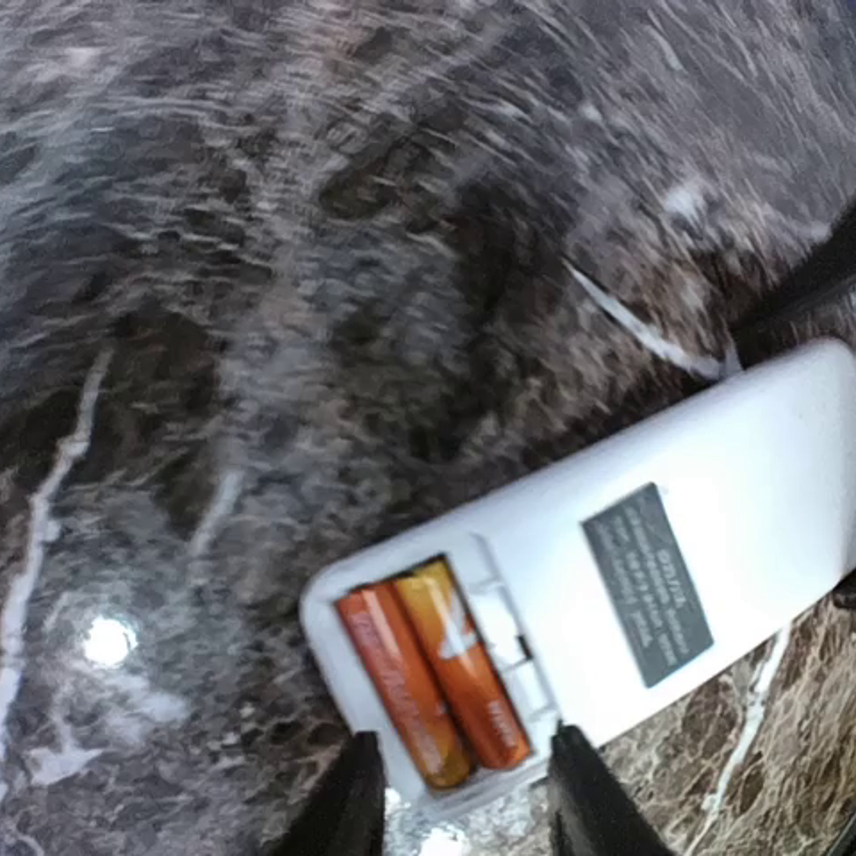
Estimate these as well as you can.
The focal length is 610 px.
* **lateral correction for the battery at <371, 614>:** left
